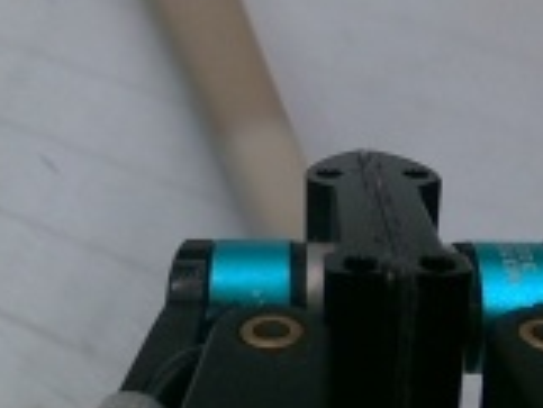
I'd like the distance from the camera to point (15,278).
[a] 11.6 inches
[b] 6.3 inches
[c] 21.1 inches
[d] 38.4 inches

b

Farther one, point (8,305) or point (69,38)?
[a] point (69,38)
[b] point (8,305)

a

How far is point (146,38) from where the picture was taken?
[a] 5.0 inches
[b] 3.5 inches
[c] 7.1 inches
[d] 2.4 inches

c

Estimate the distance from the camera to point (200,264).
[a] 5.3 inches
[b] 1.9 inches
[c] 3.2 inches

c

